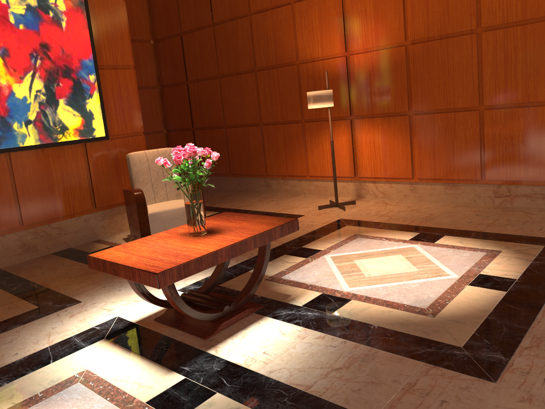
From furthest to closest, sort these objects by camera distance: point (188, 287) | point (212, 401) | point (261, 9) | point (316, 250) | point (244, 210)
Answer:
point (261, 9)
point (244, 210)
point (316, 250)
point (188, 287)
point (212, 401)

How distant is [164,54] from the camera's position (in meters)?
8.33

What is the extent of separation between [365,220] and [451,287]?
6.53 ft

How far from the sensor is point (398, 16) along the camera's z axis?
17.8ft

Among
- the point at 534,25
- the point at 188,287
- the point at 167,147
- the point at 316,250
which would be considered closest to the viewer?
the point at 188,287

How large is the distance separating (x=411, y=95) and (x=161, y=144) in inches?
189

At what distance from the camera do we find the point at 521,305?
110 inches

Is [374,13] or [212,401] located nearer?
[212,401]

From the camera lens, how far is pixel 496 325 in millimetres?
2594

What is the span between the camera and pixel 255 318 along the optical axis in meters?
2.98

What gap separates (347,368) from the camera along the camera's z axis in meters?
2.32

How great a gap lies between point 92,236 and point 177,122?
138 inches

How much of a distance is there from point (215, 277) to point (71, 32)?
3.34m

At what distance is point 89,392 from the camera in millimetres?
2346

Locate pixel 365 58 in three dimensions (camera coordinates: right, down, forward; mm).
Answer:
(1144, -1560, 5807)

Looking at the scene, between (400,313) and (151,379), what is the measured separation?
1474mm

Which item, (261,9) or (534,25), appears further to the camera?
(261,9)

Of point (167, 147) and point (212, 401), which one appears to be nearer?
point (212, 401)

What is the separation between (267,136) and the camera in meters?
7.10

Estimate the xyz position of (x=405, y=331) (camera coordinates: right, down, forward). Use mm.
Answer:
(740, 812, 2628)

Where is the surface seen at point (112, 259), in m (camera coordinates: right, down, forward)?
(-0.92, 0.42, 2.72)

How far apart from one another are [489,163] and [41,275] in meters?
4.64

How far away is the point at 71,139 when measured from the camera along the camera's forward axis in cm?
509
